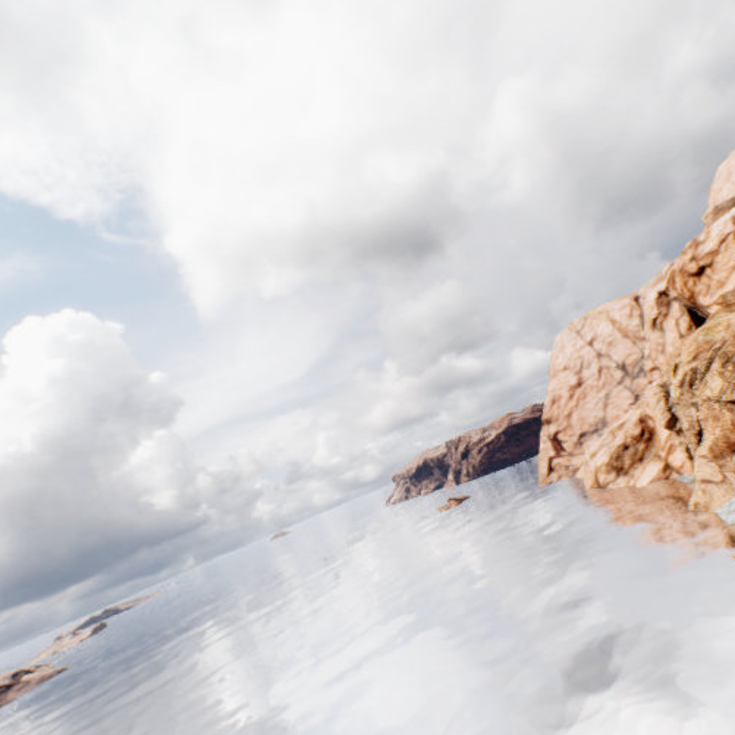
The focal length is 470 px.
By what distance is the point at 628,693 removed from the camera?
68.0ft

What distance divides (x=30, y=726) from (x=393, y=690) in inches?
2758

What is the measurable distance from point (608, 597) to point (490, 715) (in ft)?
42.6

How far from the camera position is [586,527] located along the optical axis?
1937 inches

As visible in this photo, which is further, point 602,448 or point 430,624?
point 602,448

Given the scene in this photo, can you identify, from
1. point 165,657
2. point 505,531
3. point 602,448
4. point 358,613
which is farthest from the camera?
point 165,657

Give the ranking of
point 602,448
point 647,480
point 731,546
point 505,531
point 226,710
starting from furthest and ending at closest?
point 602,448, point 505,531, point 647,480, point 226,710, point 731,546

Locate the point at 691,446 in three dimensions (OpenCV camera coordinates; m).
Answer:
(31.88, 7.99, 44.71)

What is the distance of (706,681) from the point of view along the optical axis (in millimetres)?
19400

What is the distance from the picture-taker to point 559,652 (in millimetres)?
26755

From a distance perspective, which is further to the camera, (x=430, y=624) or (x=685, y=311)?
(x=685, y=311)

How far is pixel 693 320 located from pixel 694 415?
25560mm

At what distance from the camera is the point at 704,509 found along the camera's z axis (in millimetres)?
39284

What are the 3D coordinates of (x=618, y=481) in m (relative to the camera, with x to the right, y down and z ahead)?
(33.87, 15.71, 61.24)

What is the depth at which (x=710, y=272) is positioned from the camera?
57.8 metres

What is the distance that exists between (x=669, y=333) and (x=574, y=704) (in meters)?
58.2

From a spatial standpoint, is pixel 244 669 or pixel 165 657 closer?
pixel 244 669

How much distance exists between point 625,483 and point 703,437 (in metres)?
20.9

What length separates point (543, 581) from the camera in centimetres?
3883

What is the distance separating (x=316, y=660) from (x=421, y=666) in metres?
15.3

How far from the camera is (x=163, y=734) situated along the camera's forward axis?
134ft

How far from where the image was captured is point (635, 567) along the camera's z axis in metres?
34.1

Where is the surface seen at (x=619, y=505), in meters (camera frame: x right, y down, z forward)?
(29.11, 16.12, 52.12)
